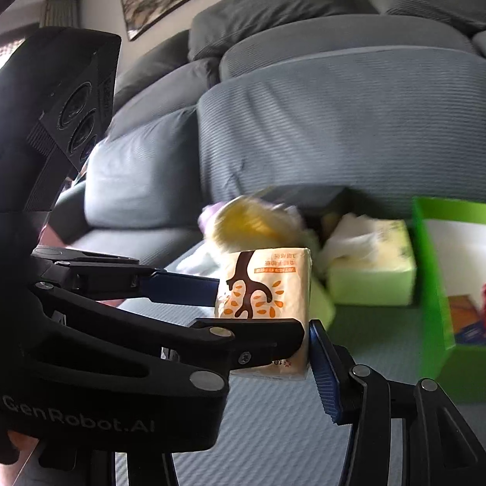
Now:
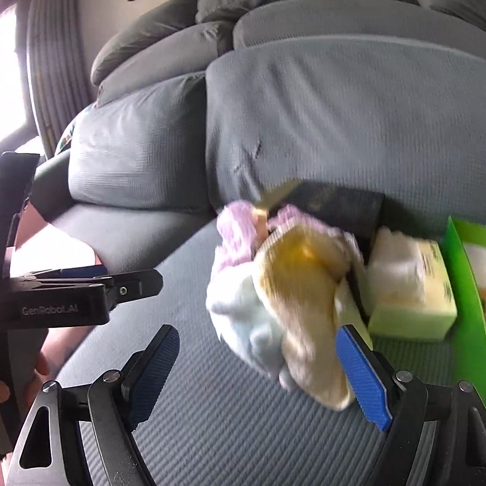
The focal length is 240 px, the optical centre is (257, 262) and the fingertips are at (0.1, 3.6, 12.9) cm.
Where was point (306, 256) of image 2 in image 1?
[255, 227]
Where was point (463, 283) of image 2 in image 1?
[425, 248]
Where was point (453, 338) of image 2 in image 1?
[420, 302]
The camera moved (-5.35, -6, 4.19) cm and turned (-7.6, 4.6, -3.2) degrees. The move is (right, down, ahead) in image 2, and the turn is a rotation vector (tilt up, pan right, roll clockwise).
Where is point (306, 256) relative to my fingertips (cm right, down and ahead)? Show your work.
Match in image 1: (255, 227)
Lens distortion: small
With the camera's turn undone = (255, 227) rotated by (7.6, -4.6, 3.2) degrees = (238, 193)
Disparity in x = 238 − 306 = -68 px
Pixels from centre = 238 − 257 = -19 px
Depth = (focal length × move right − pixels from centre × move ahead) ÷ disparity = (240 × (-5.35) − (-19) × 4.19) ÷ (-68) = (-1284 − (-79.61)) ÷ (-68) = -1204.39 ÷ (-68) = 17.7 cm
Right of the camera = (x − centre x) × depth ÷ focal length = (306 − 257) × 17.7 ÷ 240 = 3.6 cm
Down from the camera = (y − centre y) × depth ÷ focal length = (256 − 262) × 17.7 ÷ 240 = -0.4 cm
From the fingertips = (right, down, depth) − fingertips = (3.6, -0.4, 17.7) − (0.1, 3.6, 12.9) = (3.5, -4.0, 4.8) cm
Is that point where the fingertips would close? no
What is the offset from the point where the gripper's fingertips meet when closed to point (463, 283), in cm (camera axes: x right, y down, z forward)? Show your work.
Match in image 1: (425, 248)
Lens distortion: too large to triangulate
Depth ≈ 18.2 cm
Right of the camera ≈ 21.6 cm
Down from the camera ≈ 2.2 cm
From the fingertips = (right, down, depth) − fingertips = (21.6, 2.2, 18.2) − (0.1, 3.6, 12.9) = (21.5, -1.4, 5.3) cm
Is that point where the fingertips would close? no
